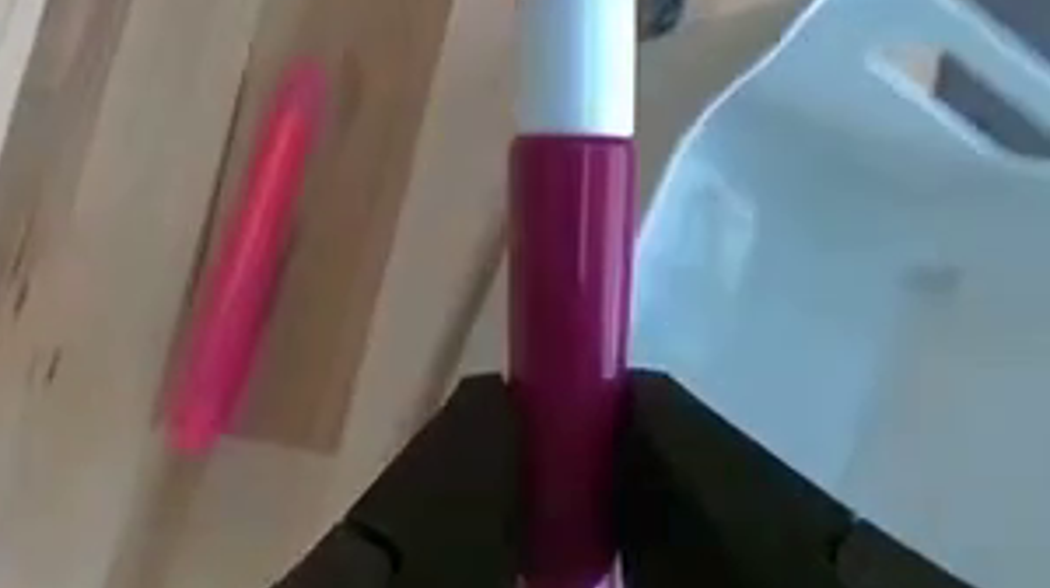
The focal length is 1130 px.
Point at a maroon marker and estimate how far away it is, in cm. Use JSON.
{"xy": [572, 50], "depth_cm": 9.9}
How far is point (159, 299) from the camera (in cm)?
24.7
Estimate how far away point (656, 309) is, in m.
0.29
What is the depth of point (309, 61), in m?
0.26
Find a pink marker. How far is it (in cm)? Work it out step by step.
Position in the image: (246, 260)
Opposite edges: (191, 452), (306, 59)
Apparent size = sqrt((306 - 191)^2 + (452 - 59)^2) = 409 px
Actual size: about 9.2 cm
Depth = focal length * actual size / apparent size = 1130 * 9.2 / 409 = 25.4 cm
